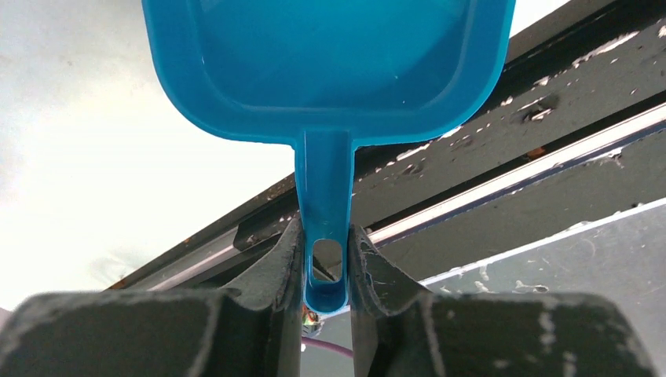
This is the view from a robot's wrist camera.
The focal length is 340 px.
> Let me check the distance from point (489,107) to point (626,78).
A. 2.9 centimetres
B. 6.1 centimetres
B
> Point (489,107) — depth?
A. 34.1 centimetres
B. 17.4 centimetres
B
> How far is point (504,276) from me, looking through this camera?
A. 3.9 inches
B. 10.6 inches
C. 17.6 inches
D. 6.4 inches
B
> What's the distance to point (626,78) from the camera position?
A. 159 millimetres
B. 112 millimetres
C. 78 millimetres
A
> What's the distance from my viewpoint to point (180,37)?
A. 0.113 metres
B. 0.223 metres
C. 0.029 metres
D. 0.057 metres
A
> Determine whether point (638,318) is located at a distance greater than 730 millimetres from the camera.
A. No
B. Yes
A
